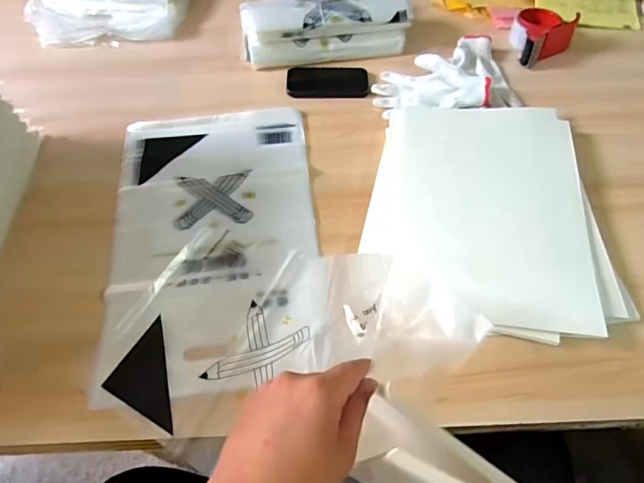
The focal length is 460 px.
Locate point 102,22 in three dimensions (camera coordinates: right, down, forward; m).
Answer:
(-0.433, -0.432, 0.905)

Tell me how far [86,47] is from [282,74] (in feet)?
1.311

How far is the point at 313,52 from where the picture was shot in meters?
0.852

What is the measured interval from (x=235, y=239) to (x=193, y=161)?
0.175 m

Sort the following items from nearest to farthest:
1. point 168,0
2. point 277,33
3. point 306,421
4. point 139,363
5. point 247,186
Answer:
point 306,421 → point 139,363 → point 247,186 → point 277,33 → point 168,0

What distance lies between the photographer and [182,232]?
671mm

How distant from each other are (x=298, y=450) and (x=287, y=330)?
1.011ft

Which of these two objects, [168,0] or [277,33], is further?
[168,0]

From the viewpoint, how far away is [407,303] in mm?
410

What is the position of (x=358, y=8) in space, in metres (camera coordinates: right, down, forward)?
(0.066, -0.419, 0.824)

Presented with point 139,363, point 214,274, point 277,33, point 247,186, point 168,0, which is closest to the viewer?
point 139,363

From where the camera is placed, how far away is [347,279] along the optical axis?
0.519 metres

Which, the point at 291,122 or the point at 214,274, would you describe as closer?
the point at 214,274

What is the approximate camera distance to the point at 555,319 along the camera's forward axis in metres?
0.563

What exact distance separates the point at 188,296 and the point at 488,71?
65.6 centimetres

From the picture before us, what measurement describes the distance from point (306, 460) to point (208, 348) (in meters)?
0.326

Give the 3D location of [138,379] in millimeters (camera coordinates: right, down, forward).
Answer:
(-219, 164, 546)

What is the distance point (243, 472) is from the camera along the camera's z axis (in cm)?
26.0

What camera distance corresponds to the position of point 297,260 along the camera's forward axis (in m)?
0.613

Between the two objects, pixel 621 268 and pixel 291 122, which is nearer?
pixel 621 268

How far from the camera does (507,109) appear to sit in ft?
2.503

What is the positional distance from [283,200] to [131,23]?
0.534 metres

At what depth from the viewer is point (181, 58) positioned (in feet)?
2.924
